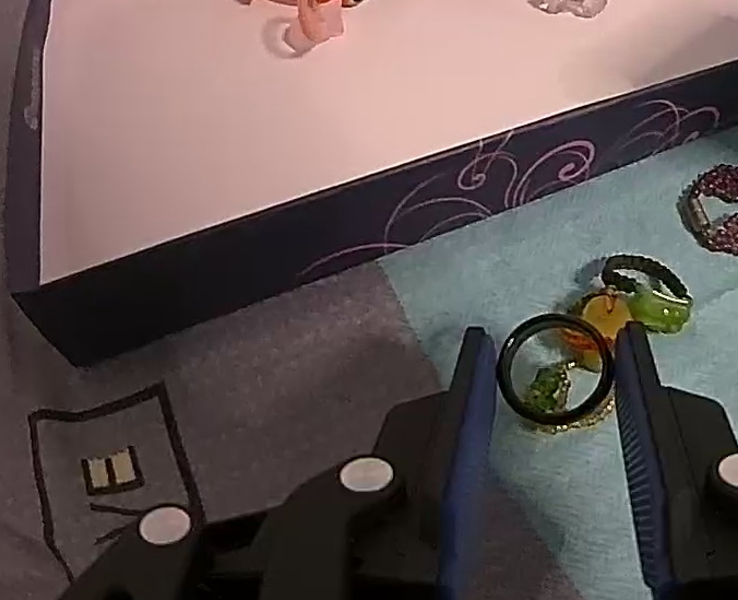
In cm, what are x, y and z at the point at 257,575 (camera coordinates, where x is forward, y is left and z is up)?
(7.9, 1.6, -3.4)

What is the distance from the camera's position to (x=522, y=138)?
15.5cm

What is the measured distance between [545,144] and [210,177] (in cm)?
9.8

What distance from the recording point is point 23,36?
7.72 inches

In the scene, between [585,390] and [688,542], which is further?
[585,390]

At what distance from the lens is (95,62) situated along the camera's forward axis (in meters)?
0.230

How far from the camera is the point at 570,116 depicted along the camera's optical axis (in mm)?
155

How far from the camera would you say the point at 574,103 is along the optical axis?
19.9 cm

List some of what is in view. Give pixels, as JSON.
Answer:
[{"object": "dark ring", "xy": [554, 374]}]

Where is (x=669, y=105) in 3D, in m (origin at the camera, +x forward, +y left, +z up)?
(0.166, -0.082, 0.053)

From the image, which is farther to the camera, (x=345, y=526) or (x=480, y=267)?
(x=480, y=267)

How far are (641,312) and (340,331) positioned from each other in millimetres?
73

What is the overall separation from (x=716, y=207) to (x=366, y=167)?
4.03 inches

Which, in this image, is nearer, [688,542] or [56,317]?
[688,542]

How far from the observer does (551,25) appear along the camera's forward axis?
0.730ft

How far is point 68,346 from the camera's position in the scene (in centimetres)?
15.6

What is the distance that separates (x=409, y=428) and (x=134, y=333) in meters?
0.088

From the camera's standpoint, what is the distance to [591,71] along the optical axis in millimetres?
207
